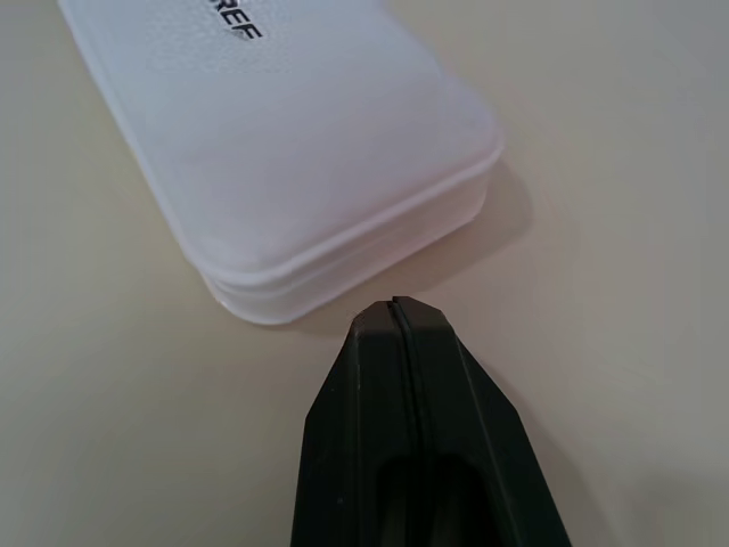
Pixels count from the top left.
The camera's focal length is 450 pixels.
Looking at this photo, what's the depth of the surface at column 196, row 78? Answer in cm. 11.0
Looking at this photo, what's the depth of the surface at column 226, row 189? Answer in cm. 9.2
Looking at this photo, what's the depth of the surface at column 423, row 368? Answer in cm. 6.6
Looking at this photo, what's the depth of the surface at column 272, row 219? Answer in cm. 8.9
